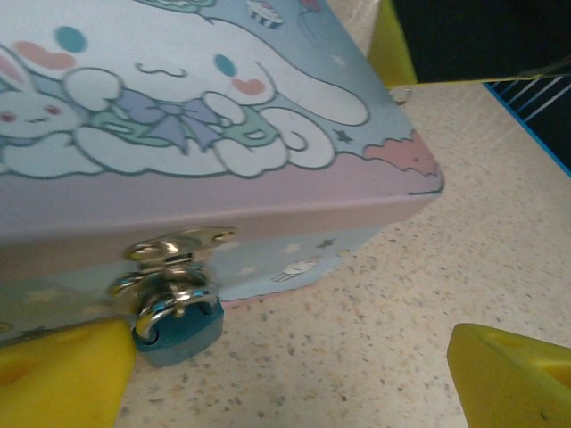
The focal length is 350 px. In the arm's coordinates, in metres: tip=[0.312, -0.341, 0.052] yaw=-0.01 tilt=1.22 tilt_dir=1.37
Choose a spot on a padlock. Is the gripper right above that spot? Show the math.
Padlock: at (178, 332)
Going straight down, the gripper lands at: (236, 376)
Offset right in the image ≈ -0.028 m
Offset up in the image ≈ 0.001 m
Image right, in the arm's axes = (cos(yaw), sin(yaw)) = (cos(-0.01), sin(-0.01)) = (1.000, -0.010)
Image up, in the arm's axes = (-sin(yaw), cos(yaw)) = (0.010, 1.000)
Move = offset right * image right + offset up * image up = -0.028 * (1.000, -0.010) + 0.001 * (0.010, 1.000) = (-0.028, 0.001) m
Goal = tip + move = (0.312, -0.341) + (-0.028, 0.001) = (0.284, -0.340) m
Distance to move = sqrt((-0.028)^2 + 0.001^2) = 0.028 m
Lined up (within 0.02 m)? 0.028 >= 0.02, so no
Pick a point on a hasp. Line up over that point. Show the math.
Hasp: at (175, 251)
Going straight down, the gripper lands at: (236, 376)
Offset right in the image ≈ -0.037 m
Offset up in the image ≈ 0.005 m
Image right, in the arm's axes = (cos(yaw), sin(yaw)) = (cos(-0.01), sin(-0.01)) = (1.000, -0.010)
Image up, in the arm's axes = (-sin(yaw), cos(yaw)) = (0.010, 1.000)
Move = offset right * image right + offset up * image up = -0.037 * (1.000, -0.010) + 0.005 * (0.010, 1.000) = (-0.037, 0.005) m
Goal = tip + move = (0.312, -0.341) + (-0.037, 0.005) = (0.275, -0.336) m
Distance to move = sqrt((-0.037)^2 + 0.005^2) = 0.037 m
Lined up before moving (within 0.02 m)? 0.037 >= 0.02, so no
